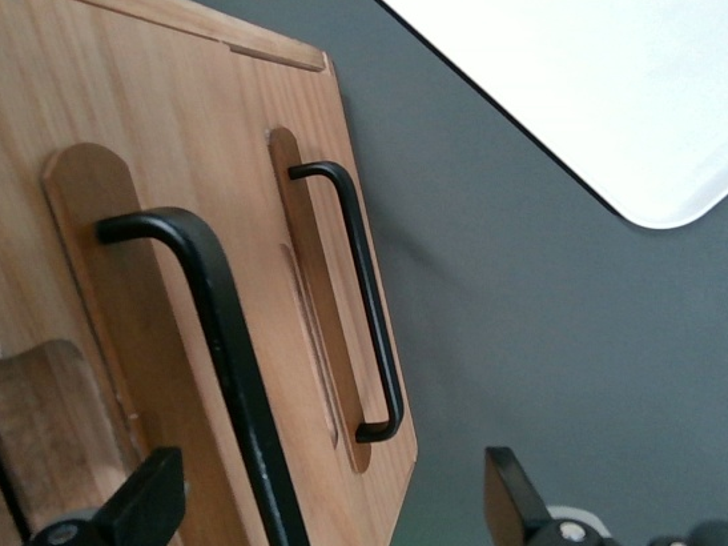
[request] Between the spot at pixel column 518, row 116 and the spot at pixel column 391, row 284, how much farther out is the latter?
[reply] 67 millimetres
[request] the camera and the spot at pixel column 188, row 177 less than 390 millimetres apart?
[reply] yep
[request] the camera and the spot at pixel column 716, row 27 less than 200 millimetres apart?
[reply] nope
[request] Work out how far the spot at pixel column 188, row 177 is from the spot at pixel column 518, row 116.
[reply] 249 millimetres
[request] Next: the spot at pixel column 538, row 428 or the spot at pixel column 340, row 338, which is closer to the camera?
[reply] the spot at pixel column 340, row 338
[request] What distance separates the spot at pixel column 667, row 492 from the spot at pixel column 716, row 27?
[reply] 335 millimetres
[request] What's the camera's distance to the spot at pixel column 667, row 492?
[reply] 401 millimetres
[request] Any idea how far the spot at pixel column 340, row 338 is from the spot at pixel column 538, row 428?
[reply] 212 millimetres
